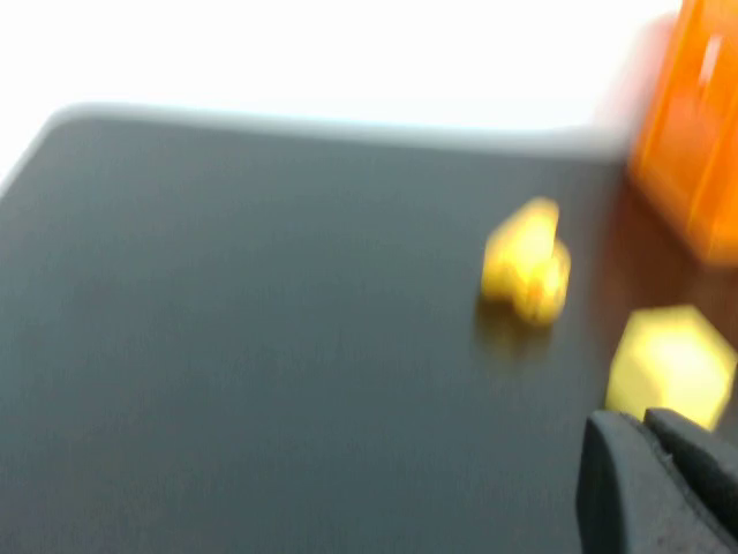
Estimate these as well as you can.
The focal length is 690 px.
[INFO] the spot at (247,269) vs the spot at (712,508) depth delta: 32 cm.
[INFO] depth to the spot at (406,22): 55 cm.
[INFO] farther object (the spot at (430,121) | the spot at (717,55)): The spot at (430,121).
